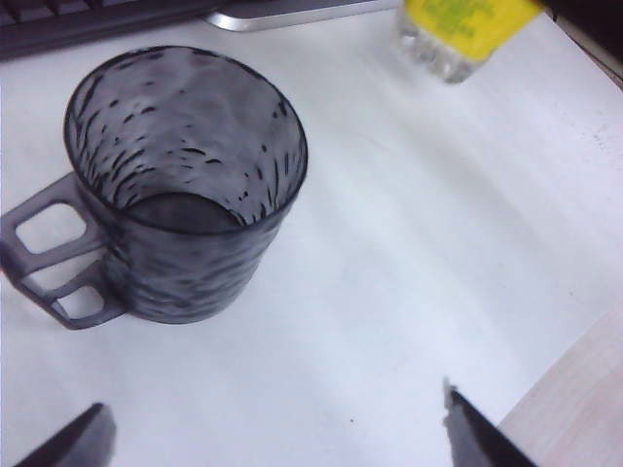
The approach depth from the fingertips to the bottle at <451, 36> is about 0.193 m.
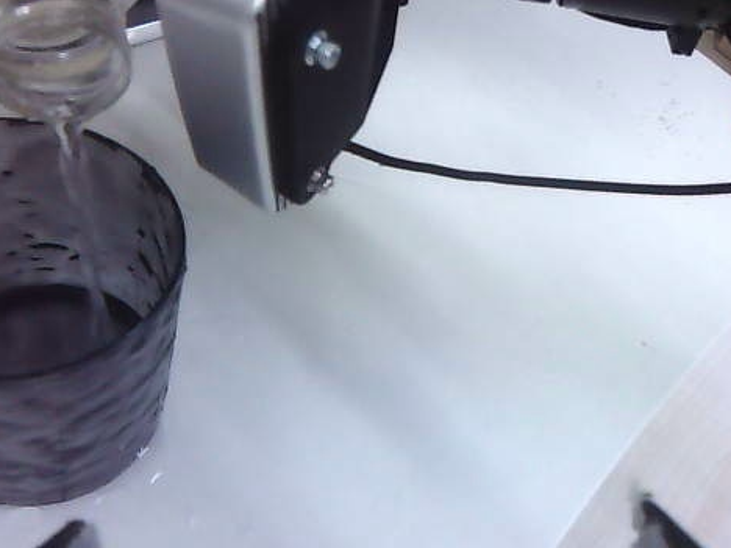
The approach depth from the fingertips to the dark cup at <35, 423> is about 0.069 m.
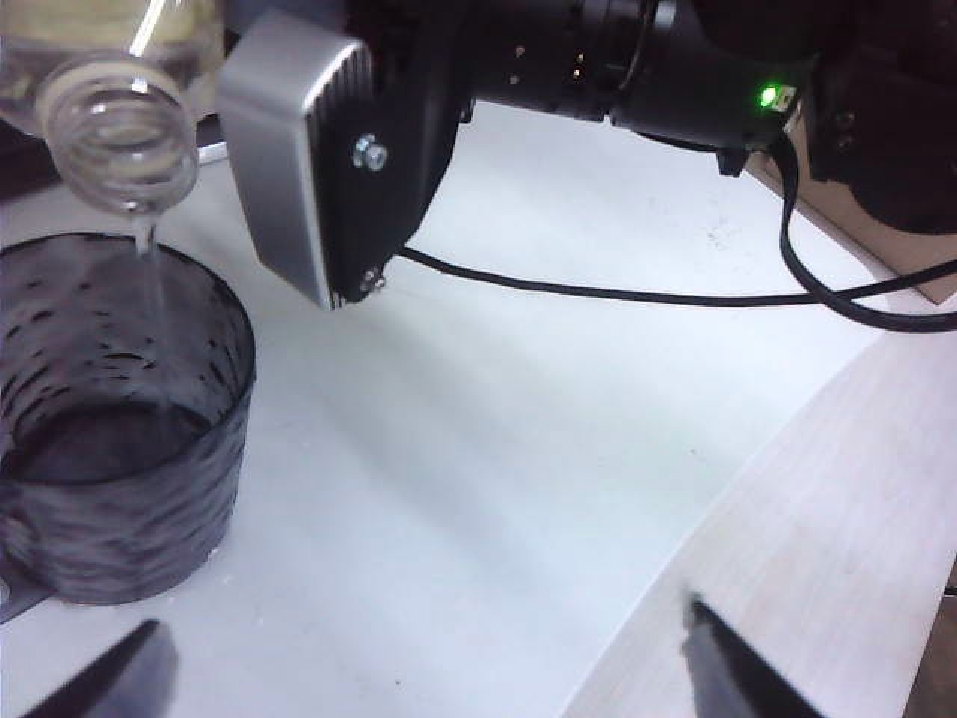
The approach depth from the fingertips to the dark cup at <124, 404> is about 0.153 m.
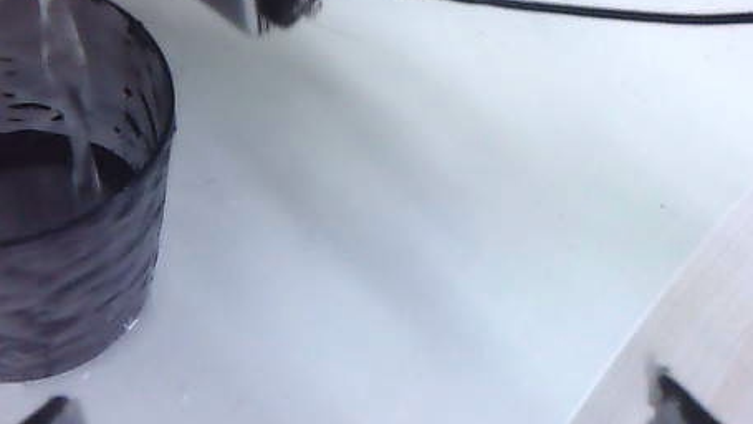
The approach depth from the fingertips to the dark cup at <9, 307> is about 0.072 m.
